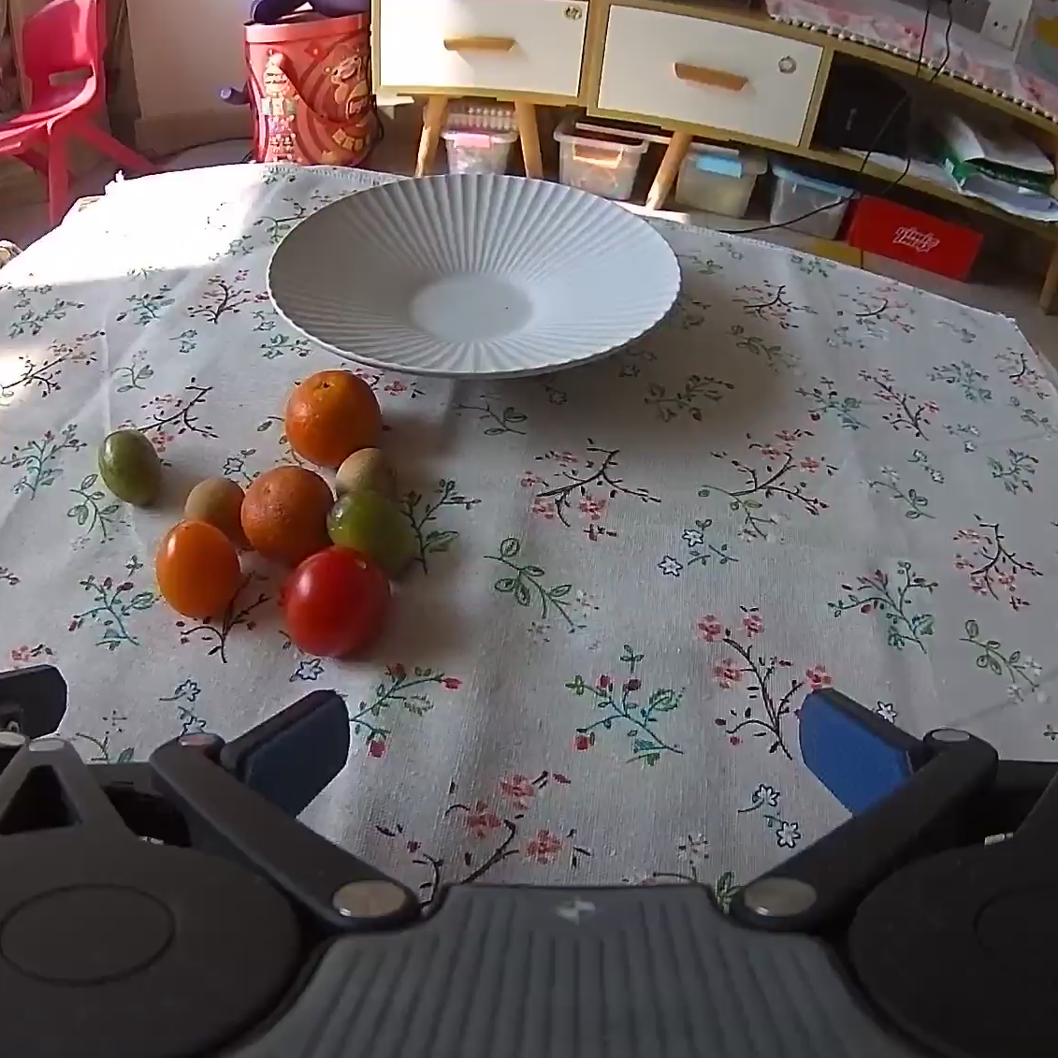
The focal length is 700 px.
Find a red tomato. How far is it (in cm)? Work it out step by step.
Pixel: (335, 602)
Edge pixels: (292, 574), (378, 636)
Apparent span = √((378 − 292)² + (636 − 574)²) = 106 px
True span ≈ 3.5 cm
Depth = focal length × true span ÷ apparent span = 700 × 3.5 ÷ 106 = 23.1 cm
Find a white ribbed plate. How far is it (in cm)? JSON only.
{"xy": [477, 292], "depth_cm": 37.1}
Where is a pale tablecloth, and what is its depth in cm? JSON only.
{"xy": [765, 554], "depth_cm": 28.1}
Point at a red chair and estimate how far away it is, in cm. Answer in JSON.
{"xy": [51, 100], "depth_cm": 95.0}
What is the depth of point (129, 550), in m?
0.245
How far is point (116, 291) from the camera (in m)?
0.357
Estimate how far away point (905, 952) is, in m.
0.045
